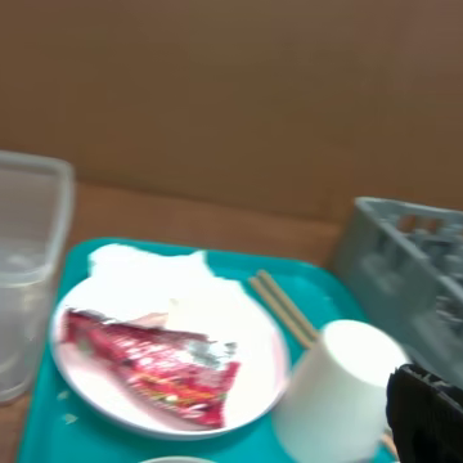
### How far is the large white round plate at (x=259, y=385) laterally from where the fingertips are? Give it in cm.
Right 5.3 centimeters

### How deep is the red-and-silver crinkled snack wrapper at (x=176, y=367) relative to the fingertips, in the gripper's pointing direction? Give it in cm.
15.0 centimeters

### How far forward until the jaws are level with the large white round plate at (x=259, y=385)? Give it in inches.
6.6 inches

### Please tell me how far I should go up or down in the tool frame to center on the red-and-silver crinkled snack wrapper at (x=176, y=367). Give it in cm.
Down 14.1 centimeters

